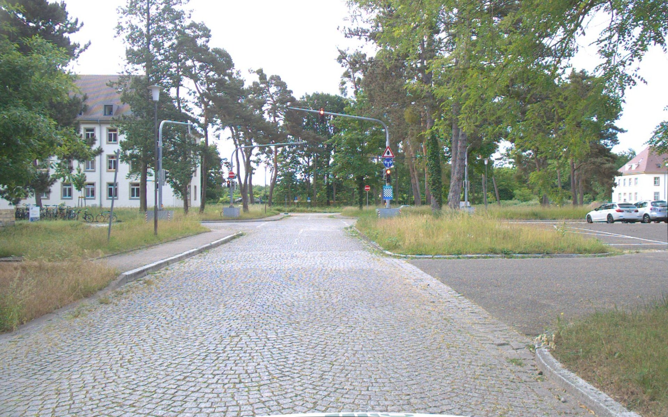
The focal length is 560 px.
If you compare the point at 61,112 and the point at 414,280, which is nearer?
the point at 414,280

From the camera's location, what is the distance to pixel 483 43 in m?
5.47

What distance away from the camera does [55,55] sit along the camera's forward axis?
10.2 m

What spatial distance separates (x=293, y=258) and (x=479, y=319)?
8317mm

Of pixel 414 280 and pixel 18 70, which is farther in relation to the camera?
pixel 414 280

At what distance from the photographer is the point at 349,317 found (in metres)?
7.48

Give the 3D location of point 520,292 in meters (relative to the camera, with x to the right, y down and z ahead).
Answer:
(3.11, 1.44, 9.65)

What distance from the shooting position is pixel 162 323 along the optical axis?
285 inches

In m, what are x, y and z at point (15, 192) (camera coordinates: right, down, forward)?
(-5.41, -0.20, 9.40)

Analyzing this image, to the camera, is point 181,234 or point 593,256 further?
point 181,234

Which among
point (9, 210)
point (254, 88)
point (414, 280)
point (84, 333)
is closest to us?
point (84, 333)

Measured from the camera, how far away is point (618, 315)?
6707 mm

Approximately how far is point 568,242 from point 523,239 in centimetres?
134

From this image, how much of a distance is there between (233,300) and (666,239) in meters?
18.7

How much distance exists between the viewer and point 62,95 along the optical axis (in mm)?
10837

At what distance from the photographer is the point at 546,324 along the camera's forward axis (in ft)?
23.8

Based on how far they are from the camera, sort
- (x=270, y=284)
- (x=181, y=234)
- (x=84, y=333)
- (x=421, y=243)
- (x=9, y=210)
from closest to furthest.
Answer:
(x=84, y=333), (x=270, y=284), (x=421, y=243), (x=181, y=234), (x=9, y=210)

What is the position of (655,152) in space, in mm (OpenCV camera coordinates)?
(4001, -636, 7118)

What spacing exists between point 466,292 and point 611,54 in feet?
17.0

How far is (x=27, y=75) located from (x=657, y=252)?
54.6 ft

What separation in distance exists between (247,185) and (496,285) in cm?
6292

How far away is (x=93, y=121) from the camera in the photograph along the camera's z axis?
243ft

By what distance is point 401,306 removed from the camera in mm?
8548
